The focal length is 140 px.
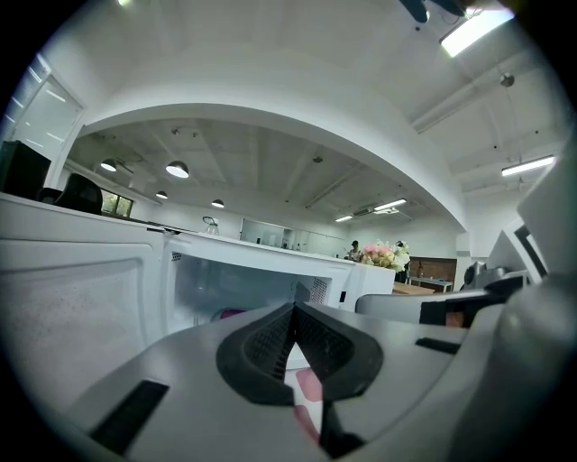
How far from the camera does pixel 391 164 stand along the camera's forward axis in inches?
49.98

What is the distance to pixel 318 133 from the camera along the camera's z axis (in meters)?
1.141

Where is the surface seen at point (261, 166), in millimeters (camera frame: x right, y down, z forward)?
(-813, -1842, 3510)

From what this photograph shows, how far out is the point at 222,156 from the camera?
3.209 metres

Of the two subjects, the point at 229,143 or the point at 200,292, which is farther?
the point at 229,143

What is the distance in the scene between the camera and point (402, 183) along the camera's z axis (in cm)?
149.6

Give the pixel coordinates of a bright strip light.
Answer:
(477,30)

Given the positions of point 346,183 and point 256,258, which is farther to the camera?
point 346,183

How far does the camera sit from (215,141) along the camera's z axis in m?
2.658

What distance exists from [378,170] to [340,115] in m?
0.772

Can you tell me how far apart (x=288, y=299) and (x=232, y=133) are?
11.026 feet

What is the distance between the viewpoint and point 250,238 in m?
5.031

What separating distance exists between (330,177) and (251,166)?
222.2 centimetres

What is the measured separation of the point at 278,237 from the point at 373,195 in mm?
3611

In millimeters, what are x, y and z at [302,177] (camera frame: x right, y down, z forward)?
(341, -1572, 3676)

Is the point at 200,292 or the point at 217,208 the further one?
the point at 217,208

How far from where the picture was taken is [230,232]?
15.888 feet

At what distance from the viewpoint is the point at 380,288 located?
0.229 metres
